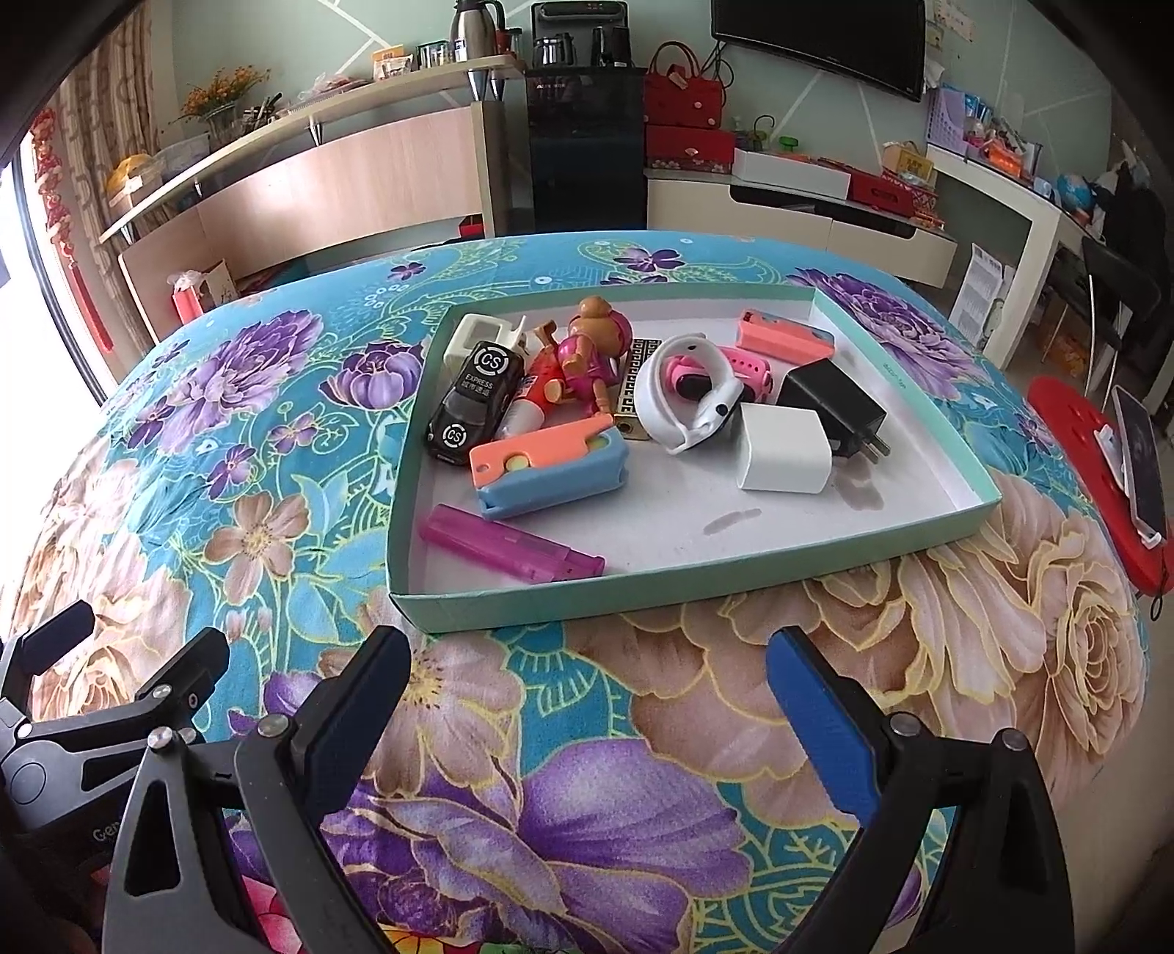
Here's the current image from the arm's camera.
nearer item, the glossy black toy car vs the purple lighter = The purple lighter
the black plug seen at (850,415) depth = 202 mm
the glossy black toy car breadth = 30 mm
